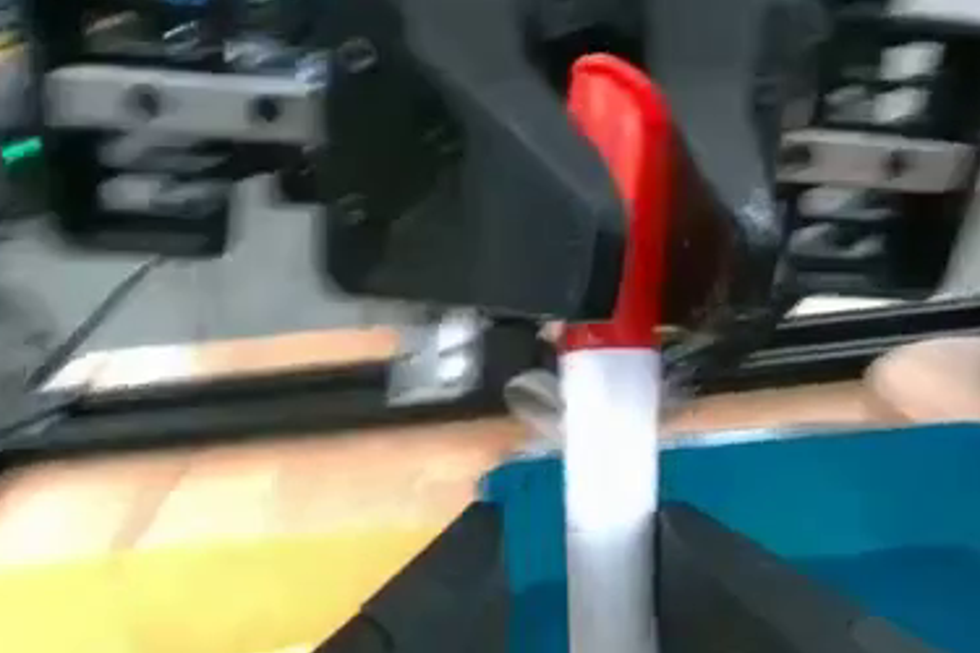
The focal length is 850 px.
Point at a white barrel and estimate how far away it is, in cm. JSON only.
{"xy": [612, 534], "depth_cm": 10.2}
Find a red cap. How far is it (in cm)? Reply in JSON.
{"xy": [620, 168], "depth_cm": 9.9}
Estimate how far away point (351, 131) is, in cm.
13.8
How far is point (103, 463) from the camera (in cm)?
57.4
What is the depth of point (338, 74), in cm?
13.5
